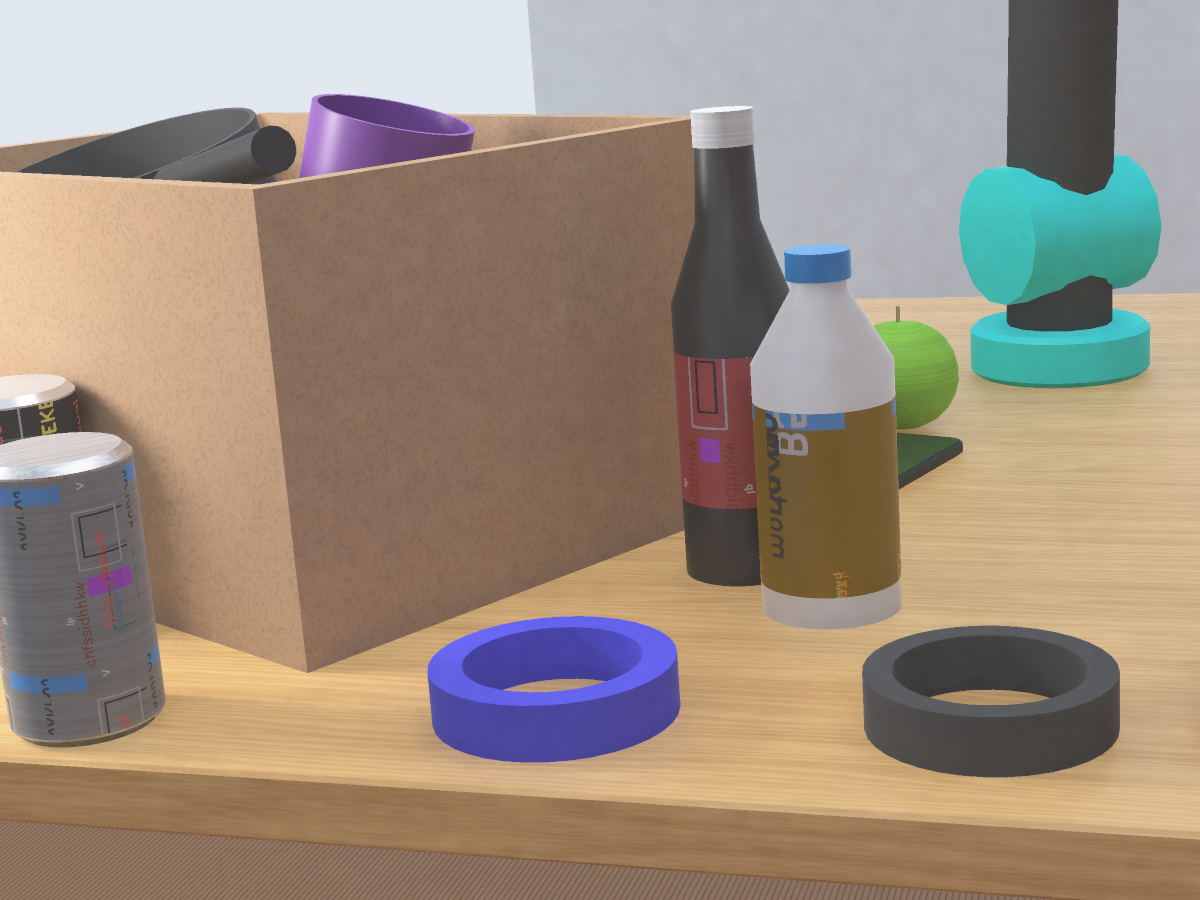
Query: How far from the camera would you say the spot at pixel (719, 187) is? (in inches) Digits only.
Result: 36.2
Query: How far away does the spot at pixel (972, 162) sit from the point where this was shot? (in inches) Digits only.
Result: 203.2
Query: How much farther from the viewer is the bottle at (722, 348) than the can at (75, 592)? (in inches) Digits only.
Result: 5.3
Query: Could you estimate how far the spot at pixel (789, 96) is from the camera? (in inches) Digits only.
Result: 221.9
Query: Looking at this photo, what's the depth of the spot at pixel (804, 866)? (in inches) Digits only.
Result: 27.9
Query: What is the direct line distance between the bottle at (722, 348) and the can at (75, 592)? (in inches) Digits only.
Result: 12.7
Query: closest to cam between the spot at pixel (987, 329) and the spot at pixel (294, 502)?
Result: spot at pixel (294, 502)
